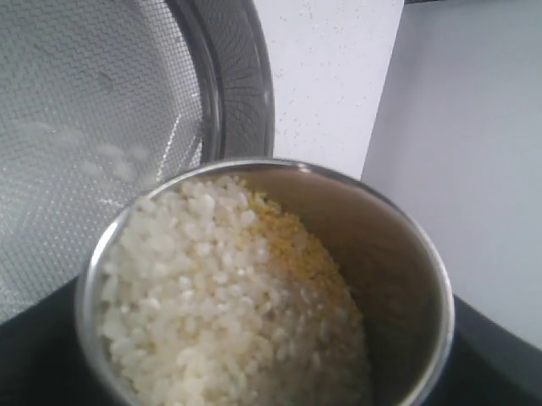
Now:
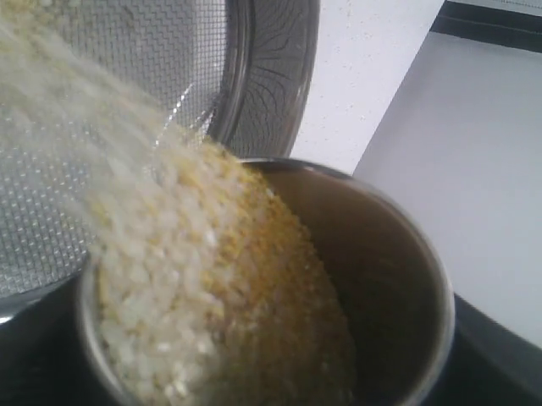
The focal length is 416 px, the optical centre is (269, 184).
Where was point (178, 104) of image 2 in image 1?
[170, 142]
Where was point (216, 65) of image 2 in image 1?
[191, 97]
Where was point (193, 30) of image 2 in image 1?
[163, 74]
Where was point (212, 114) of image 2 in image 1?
[201, 140]
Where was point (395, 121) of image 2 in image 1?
[406, 98]
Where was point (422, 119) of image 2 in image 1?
[432, 89]
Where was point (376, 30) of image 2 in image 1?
[345, 21]
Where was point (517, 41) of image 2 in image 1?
out of view
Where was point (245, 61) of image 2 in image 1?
[216, 86]
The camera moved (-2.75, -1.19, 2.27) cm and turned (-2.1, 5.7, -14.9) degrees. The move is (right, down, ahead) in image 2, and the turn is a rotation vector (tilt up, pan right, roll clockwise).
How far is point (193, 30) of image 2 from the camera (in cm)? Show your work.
Match in image 1: (163, 74)
Lens distortion: small
With the camera's turn undone = (163, 74) rotated by (2.1, -5.7, 14.9) degrees = (152, 24)
Shift in x = 152 - 193 = -41 px
Pixels from centre = 152 - 269 = -117 px
Depth = (focal length × move right - pixels from centre × move ahead) / shift = (416 × (-2.75) - (-117) × 2.27) / (-41) = (-1144 - (-265.59)) / (-41) = -878.41 / (-41) = 21.4 cm
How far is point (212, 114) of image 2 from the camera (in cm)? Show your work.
Match in image 1: (201, 140)
Lens distortion: small
With the camera's turn undone = (201, 140) rotated by (2.1, -5.7, 14.9) degrees = (174, 102)
Shift in x = 174 - 212 = -38 px
Pixels from centre = 174 - 269 = -95 px
Depth = (focal length × move right - pixels from centre × move ahead) / shift = (416 × (-2.75) - (-95) × 2.27) / (-38) = (-1144 - (-215.65)) / (-38) = -928.35 / (-38) = 24.4 cm
